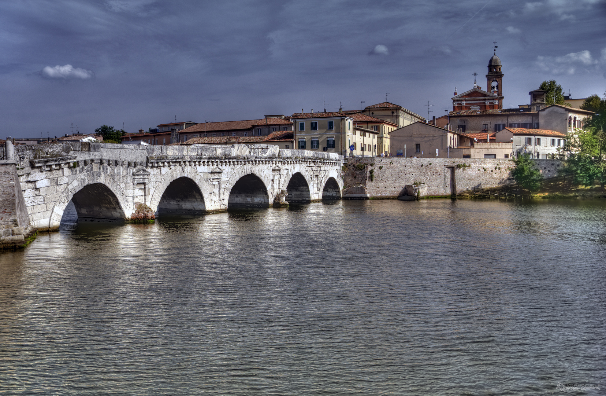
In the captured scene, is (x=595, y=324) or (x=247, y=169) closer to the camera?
(x=595, y=324)

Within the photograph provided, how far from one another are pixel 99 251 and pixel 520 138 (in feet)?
192

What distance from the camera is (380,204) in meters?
52.0

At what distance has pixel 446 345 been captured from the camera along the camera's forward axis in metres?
12.9

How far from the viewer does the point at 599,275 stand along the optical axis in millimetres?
20281

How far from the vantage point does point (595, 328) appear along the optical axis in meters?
14.2

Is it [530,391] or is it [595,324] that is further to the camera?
[595,324]

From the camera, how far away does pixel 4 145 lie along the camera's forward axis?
922 inches

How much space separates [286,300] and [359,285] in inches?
123

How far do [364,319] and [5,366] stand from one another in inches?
341

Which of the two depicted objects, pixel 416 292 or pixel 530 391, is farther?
pixel 416 292

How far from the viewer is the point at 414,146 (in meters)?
69.2

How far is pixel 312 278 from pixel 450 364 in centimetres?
822

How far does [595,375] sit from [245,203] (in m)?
37.6

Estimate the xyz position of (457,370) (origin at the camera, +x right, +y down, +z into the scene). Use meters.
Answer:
(3.31, 3.68, 11.50)

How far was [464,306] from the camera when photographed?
52.8ft

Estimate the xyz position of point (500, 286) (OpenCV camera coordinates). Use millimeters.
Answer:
(6799, 3053, 18484)

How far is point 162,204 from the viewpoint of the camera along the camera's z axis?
137 feet

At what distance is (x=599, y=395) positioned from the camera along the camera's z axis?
10.5 meters

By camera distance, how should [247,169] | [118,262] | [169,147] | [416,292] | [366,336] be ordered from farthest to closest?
[247,169] → [169,147] → [118,262] → [416,292] → [366,336]

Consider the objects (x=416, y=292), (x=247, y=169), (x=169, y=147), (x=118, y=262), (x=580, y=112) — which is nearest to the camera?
(x=416, y=292)

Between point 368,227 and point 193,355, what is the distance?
23008 millimetres

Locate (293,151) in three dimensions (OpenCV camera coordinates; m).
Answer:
(-0.85, -4.11, 48.12)
